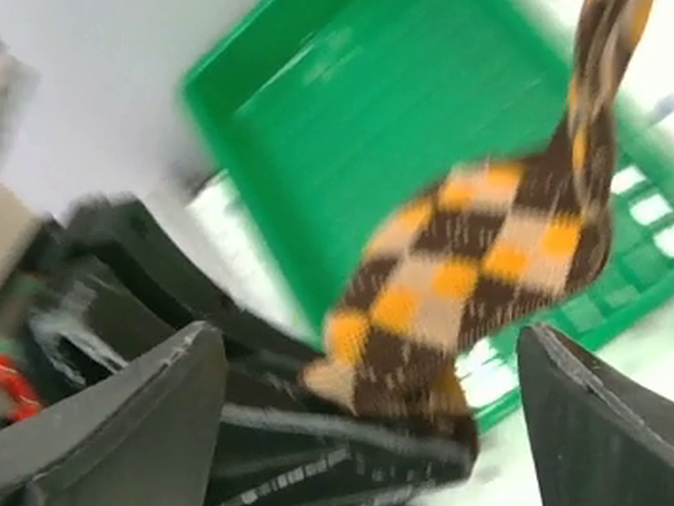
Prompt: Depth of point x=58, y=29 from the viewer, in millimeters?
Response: 539

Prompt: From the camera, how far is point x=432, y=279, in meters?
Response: 0.206

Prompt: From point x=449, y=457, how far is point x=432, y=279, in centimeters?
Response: 5.1

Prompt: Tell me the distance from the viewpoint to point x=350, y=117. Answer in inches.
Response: 23.6

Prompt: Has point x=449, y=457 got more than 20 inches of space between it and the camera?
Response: No

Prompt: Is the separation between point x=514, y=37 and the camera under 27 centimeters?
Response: No

